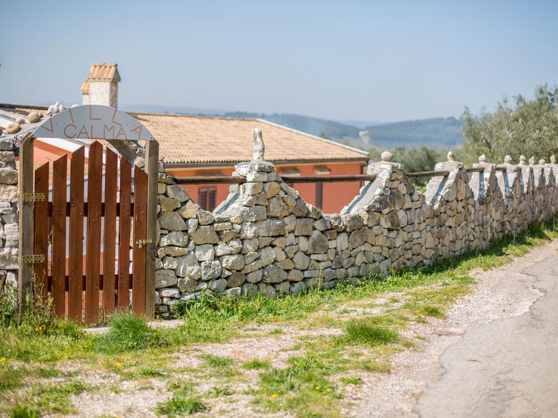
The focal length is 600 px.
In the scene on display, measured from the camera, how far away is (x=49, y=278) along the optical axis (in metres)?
6.55

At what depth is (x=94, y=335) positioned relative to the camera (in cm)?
623

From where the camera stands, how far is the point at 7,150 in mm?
6414

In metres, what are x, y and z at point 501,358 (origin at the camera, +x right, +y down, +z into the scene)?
(2.27, 1.53, 6.08)

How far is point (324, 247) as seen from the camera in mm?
8785

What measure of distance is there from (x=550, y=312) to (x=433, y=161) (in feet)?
146

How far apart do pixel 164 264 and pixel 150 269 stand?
20 centimetres

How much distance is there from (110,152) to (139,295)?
5.55ft

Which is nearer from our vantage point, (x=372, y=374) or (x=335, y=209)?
(x=372, y=374)

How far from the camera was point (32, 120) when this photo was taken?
677cm

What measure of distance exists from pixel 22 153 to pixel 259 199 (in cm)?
298

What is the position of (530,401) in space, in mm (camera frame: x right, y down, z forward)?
(2121, 1625, 5015)

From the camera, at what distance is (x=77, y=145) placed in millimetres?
14008

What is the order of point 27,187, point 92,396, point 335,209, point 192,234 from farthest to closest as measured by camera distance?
point 335,209 > point 192,234 > point 27,187 > point 92,396

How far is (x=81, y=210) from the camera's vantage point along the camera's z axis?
6.63 meters

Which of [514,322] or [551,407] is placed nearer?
[551,407]

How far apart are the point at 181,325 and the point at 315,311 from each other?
1.90 metres

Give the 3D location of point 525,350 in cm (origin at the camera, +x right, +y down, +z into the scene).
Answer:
(263, 151, 635)

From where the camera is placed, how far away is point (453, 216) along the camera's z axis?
11704mm

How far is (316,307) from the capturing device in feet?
26.3

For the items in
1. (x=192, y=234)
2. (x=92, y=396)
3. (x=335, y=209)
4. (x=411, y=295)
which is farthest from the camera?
(x=335, y=209)

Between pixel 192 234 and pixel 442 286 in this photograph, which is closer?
pixel 192 234

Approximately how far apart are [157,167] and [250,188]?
4.51 feet
